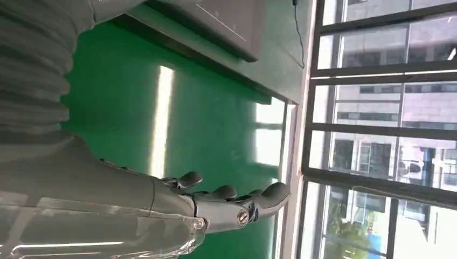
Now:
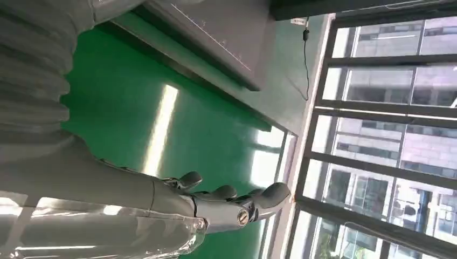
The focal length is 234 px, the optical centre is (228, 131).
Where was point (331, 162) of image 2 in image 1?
[333, 130]
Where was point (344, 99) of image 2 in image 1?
[339, 66]
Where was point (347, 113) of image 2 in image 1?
[344, 79]
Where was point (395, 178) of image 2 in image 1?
[397, 139]
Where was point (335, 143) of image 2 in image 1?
[335, 112]
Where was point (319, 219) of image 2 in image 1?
[327, 187]
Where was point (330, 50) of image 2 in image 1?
[320, 18]
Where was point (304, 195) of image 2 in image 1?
[310, 166]
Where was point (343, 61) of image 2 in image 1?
[334, 27]
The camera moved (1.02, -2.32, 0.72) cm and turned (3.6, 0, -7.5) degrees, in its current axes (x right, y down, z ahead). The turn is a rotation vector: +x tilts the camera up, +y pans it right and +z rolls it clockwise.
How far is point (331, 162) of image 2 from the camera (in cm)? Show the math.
Same point in image 1: (333, 130)
Lens distortion: small
Without the rotation = (333, 130) rotated by (-3.6, 0, 7.5) degrees = (332, 158)
Parallax in y = 158 − 162 = -4 px, too small to triangulate
Depth by eye ≈ 259.8 cm
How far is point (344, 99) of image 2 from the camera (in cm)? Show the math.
Same point in image 1: (339, 66)
Lens distortion: small
Without the rotation = (339, 66) rotated by (-3.6, 0, 7.5) degrees = (344, 96)
Parallax in y = 96 − 99 = -3 px, too small to triangulate
Depth by eye ≈ 266.5 cm
